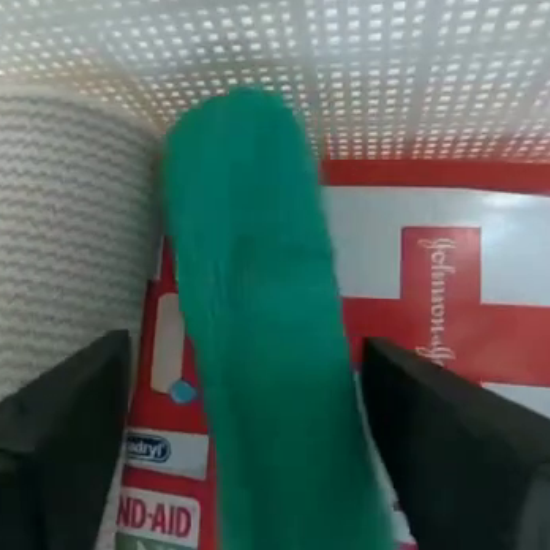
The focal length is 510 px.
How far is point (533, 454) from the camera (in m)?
0.06
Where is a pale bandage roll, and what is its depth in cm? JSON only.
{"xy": [40, 253], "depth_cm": 11.7}
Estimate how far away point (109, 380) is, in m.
0.09
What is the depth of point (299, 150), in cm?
10.7
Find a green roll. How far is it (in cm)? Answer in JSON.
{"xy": [261, 299], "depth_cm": 9.8}
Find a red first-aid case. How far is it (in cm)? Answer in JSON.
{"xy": [489, 313], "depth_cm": 11.8}
